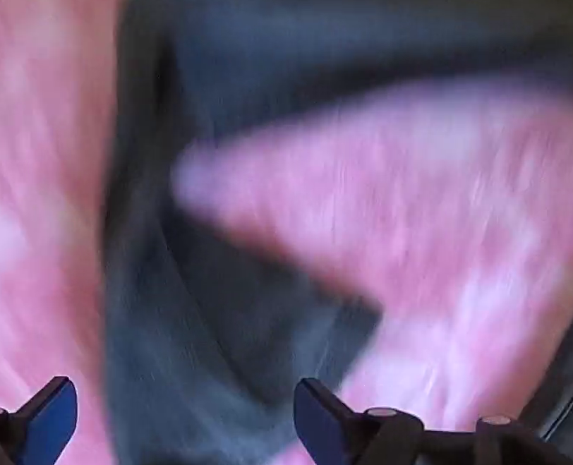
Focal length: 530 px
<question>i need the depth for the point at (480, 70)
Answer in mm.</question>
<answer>Around 253mm.</answer>
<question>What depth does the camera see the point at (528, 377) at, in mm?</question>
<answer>Around 224mm.</answer>
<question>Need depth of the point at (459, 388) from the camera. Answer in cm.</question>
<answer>Around 22.5cm.</answer>
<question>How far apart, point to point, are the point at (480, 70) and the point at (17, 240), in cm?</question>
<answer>Around 25.9cm.</answer>
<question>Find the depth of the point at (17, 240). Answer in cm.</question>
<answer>Around 25.0cm.</answer>
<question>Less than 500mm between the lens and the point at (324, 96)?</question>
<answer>Yes.</answer>
